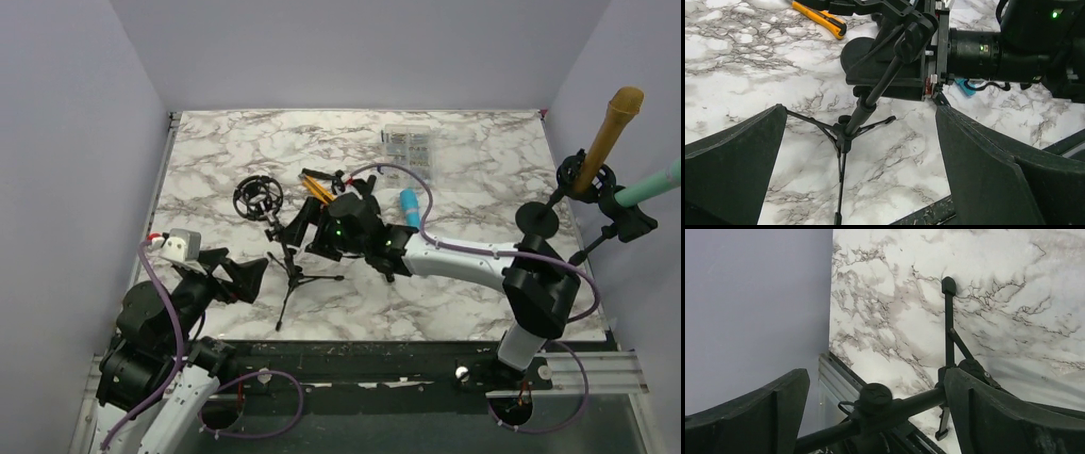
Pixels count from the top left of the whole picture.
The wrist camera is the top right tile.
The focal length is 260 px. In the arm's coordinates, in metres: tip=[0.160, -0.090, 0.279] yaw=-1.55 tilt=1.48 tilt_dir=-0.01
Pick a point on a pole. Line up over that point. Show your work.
Pole: at (885, 77)
Where the gripper would land: (806, 196)
Offset right in the image ≈ 0.039 m
Offset up in the image ≈ 0.073 m
Image right, in the arm's axes = (cos(yaw), sin(yaw)) = (cos(-1.55), sin(-1.55)) = (0.021, -1.000)
Image up, in the arm's axes = (-sin(yaw), cos(yaw)) = (1.000, 0.021)
Move = offset right * image right + offset up * image up = 0.039 * (0.021, -1.000) + 0.073 * (1.000, 0.021) = (0.074, -0.037) m
New position = tip + move = (0.160, -0.090) + (0.074, -0.037) = (0.234, -0.127) m
Length of the move = sqrt(0.074^2 + (-0.037)^2) = 0.083 m
Already lined up (within 0.02 m)? 0.083 >= 0.02, so no
